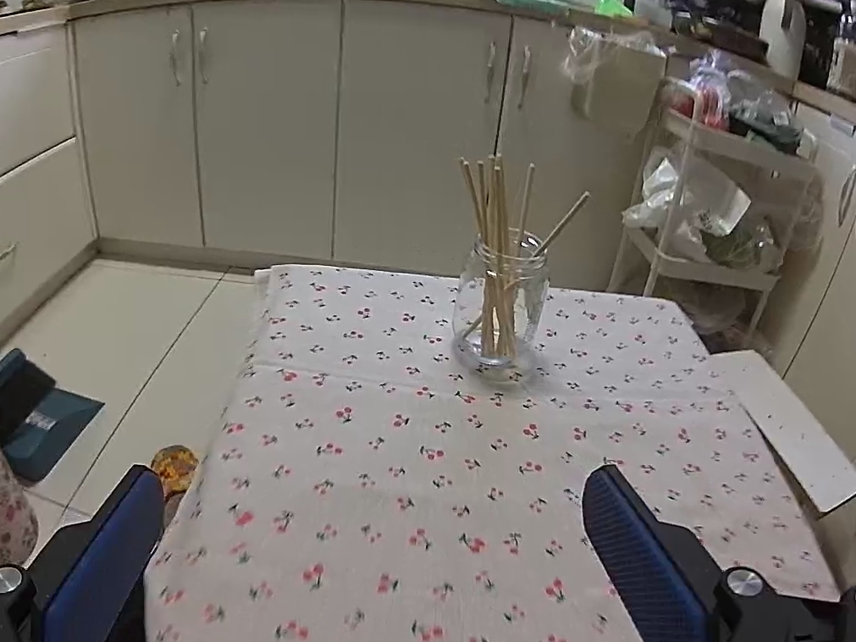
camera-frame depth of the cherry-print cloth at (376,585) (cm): 30.7
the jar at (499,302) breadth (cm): 8.2
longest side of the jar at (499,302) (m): 0.137
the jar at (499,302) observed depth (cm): 46.3
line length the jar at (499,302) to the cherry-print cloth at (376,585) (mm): 269
